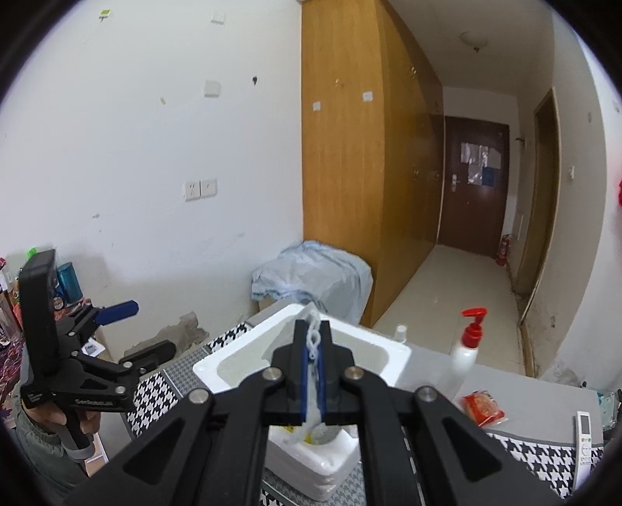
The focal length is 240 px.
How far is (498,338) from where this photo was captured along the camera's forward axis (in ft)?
4.513

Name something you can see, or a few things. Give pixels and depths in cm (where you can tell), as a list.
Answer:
- red-topped pump bottle (466, 350): 24.6 cm
- red packet (482, 408): 26.0 cm
- remote (583, 432)
- folded white cloth (314, 352): 10.4 cm
- foam box (241, 357): 25.3 cm

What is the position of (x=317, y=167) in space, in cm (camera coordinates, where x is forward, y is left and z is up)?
(145.6, -4.1, 62.7)

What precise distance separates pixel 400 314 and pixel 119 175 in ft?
6.597

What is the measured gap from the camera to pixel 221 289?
4.146ft

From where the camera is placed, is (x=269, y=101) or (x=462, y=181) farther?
(x=462, y=181)

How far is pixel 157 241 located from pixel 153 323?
0.408m

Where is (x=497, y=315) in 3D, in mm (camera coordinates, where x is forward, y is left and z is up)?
(1633, -1672, -457)

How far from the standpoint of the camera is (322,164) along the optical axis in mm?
1425

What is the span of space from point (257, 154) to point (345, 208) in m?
0.620

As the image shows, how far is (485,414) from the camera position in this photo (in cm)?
24.8

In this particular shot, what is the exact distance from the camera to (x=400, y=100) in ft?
3.971

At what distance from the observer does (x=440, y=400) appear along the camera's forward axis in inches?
2.36

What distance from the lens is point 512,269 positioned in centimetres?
219.3

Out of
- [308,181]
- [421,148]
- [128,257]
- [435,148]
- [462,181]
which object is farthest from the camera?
[462,181]

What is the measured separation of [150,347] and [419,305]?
6.778 feet

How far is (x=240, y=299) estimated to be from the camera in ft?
4.575

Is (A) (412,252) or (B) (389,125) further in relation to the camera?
(A) (412,252)
